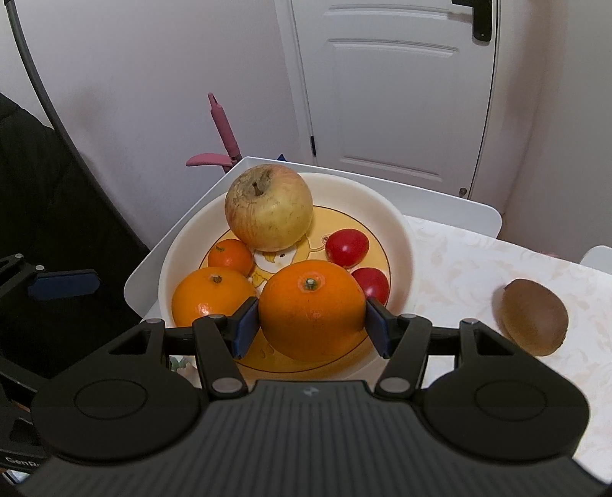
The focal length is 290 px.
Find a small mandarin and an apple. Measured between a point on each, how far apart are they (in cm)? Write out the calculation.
Small mandarin: pixel (230, 256), depth ≈ 21.1 cm
Apple: pixel (269, 211), depth ≈ 20.4 cm
Gap in the image plane ≈ 4.5 cm
Depth gap = 21.1 − 20.4 = 0.7 cm
Total distance = √(gap in the image plane² + depth gap²) = √(4.5² + 0.7²) = 4.6 cm
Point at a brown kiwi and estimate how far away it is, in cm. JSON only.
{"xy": [534, 321], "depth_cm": 14.7}
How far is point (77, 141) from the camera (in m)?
0.44
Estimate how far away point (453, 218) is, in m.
0.24
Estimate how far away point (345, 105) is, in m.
1.10
